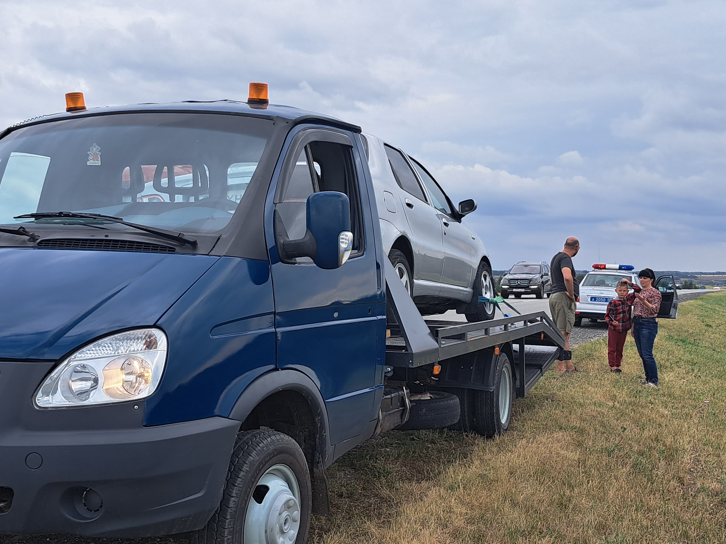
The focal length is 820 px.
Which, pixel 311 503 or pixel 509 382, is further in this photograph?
pixel 509 382

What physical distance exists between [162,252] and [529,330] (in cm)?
577

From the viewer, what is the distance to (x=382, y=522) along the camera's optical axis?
477cm

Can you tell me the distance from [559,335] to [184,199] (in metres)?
6.93

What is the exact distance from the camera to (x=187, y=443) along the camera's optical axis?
306 centimetres

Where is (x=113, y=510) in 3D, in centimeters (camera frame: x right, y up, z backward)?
(-90, -86, -297)

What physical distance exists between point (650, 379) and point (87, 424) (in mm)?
9345

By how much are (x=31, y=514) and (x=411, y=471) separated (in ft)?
11.4

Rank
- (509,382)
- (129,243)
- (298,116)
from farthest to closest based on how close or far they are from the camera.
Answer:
(509,382)
(298,116)
(129,243)

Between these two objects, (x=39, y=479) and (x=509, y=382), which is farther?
(x=509, y=382)

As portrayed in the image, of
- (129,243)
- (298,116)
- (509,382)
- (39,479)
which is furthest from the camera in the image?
(509,382)

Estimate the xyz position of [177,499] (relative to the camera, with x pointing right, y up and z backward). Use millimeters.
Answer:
(-689, -848, -3075)

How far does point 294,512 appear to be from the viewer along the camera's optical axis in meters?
3.73

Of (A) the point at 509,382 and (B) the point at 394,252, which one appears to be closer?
(B) the point at 394,252

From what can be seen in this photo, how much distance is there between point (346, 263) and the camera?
4.38 m

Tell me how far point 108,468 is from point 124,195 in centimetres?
144

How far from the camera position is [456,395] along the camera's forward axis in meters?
6.76

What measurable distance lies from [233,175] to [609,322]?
9366 mm

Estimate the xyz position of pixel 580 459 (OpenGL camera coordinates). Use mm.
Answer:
(1686, -1455, -6381)

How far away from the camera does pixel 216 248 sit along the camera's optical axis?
3.42 meters

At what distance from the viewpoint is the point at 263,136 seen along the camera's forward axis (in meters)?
4.06

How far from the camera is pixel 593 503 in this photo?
5220 mm

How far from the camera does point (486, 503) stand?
16.6 ft
